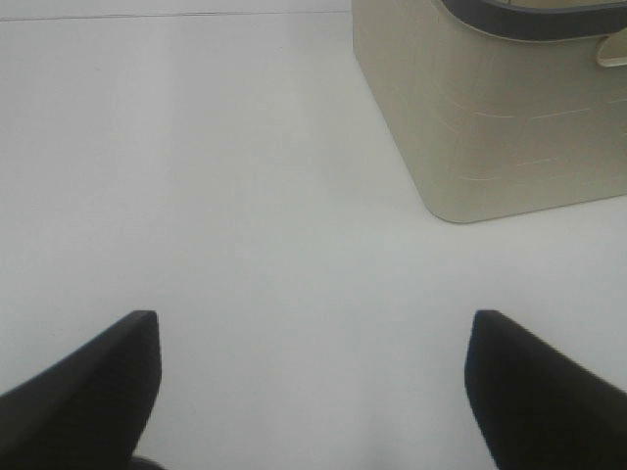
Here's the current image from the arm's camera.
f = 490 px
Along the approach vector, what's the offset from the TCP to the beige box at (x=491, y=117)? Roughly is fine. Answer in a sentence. The axial distance from the jaws to the beige box at (x=491, y=117) is 24cm.
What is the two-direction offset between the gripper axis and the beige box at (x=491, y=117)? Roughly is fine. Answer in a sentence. For the TCP to aim directly at the beige box at (x=491, y=117), the required in-plane correction is 13cm right and 2cm up.
